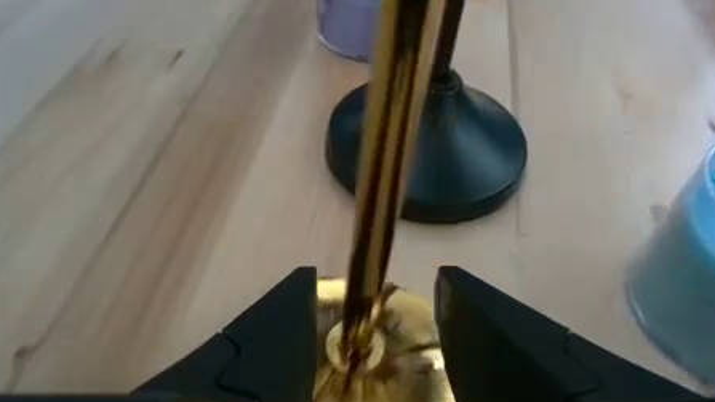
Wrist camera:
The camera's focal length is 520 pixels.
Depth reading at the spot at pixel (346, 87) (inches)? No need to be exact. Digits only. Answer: 9
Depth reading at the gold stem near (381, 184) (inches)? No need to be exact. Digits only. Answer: 3
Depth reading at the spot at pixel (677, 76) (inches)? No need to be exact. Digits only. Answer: 9
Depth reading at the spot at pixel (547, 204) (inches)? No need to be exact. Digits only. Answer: 7
